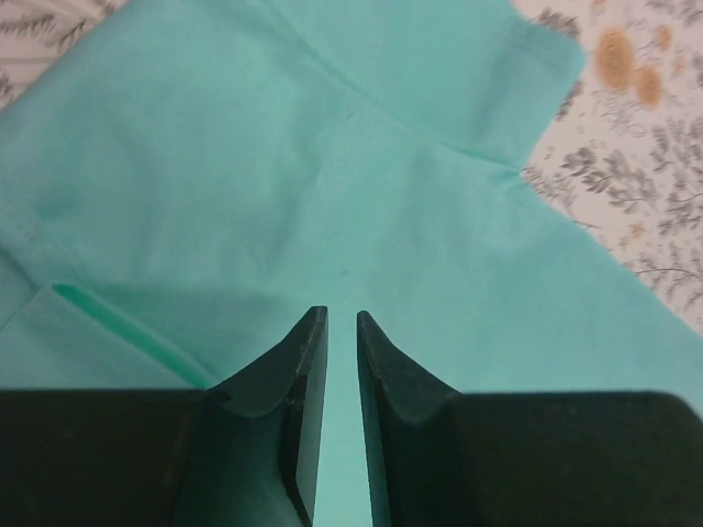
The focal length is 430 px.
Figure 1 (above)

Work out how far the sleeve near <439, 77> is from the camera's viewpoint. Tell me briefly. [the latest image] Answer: Maybe 222mm.
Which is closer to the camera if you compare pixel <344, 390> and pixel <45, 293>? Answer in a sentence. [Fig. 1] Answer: Pretty sure it's pixel <45, 293>.
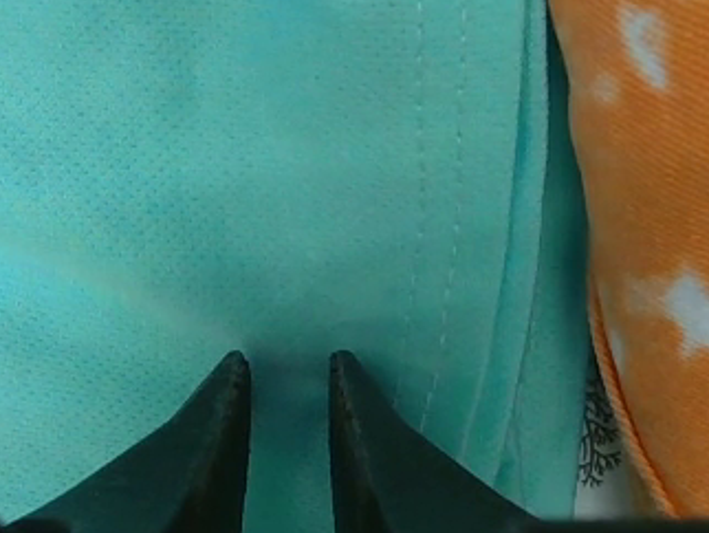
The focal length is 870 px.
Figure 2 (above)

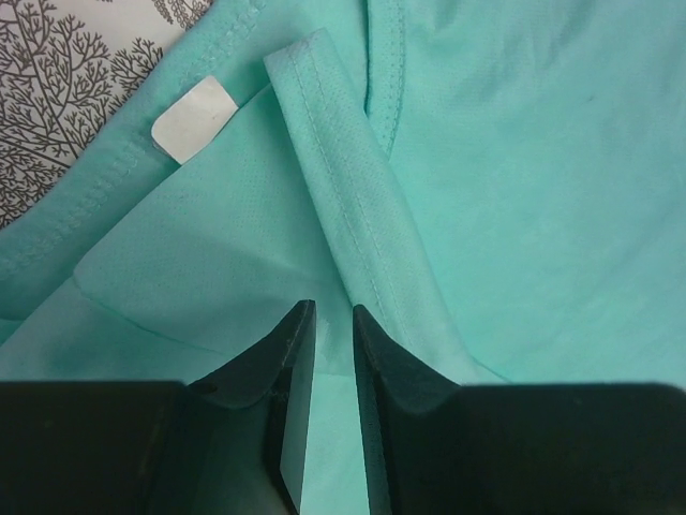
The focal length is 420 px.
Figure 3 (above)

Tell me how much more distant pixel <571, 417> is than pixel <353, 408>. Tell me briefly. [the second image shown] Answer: Around 40mm deeper.
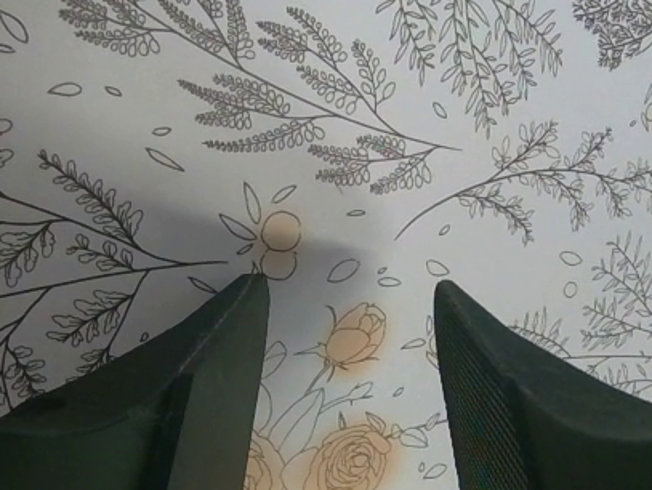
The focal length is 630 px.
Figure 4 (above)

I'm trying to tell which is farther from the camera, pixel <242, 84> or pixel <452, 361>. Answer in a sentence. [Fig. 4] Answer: Pixel <242, 84> is the more distant one.
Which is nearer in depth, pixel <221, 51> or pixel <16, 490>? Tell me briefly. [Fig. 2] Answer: Pixel <221, 51>, by the look of it.
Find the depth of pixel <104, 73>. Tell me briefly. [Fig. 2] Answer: Maybe 137mm.
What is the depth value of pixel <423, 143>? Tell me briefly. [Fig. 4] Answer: Close to 167mm.
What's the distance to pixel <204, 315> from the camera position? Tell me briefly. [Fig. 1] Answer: 181mm.
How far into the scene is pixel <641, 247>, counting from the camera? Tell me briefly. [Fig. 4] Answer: 222mm.
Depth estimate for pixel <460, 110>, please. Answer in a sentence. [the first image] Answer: It's roughly 229mm from the lens.
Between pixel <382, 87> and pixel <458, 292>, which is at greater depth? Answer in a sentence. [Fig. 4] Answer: Pixel <382, 87> lies farther out.
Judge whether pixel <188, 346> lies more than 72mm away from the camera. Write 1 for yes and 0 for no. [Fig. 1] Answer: 1
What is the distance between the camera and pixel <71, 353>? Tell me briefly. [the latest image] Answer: Estimated at 137mm.
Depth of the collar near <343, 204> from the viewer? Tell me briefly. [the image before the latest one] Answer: 143mm, roughly.
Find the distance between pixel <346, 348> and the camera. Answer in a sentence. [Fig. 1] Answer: It's roughly 210mm from the lens.
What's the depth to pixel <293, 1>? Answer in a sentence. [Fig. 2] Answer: It's 135mm away.
